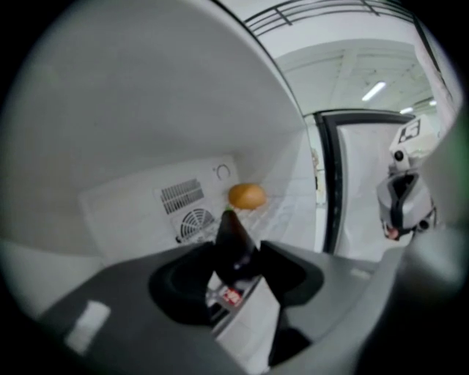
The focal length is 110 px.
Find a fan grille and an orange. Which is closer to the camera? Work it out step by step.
Fan grille: pixel (191, 220), depth ≈ 20.5 cm
Orange: pixel (247, 196), depth ≈ 22.8 cm
Compare the depths: 20.5 < 22.8
Closer: fan grille
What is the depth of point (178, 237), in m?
0.186
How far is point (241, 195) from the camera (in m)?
0.230
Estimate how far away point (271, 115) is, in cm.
9.8
